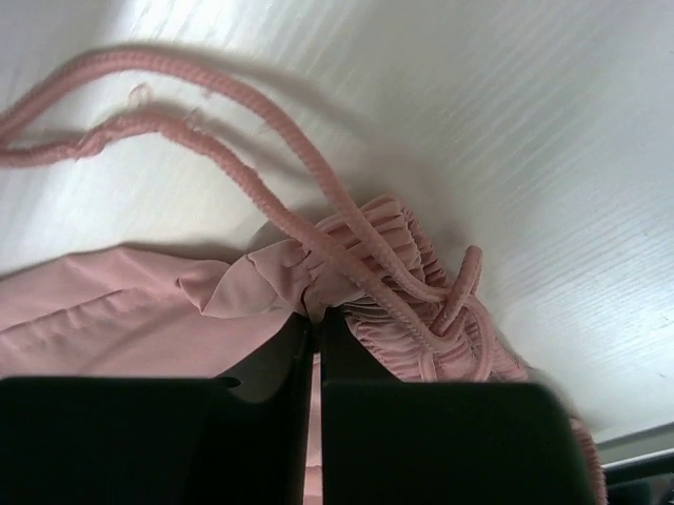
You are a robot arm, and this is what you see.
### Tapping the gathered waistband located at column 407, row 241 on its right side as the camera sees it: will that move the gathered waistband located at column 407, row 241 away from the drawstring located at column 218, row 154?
no

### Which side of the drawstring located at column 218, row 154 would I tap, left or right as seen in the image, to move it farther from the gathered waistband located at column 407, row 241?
right

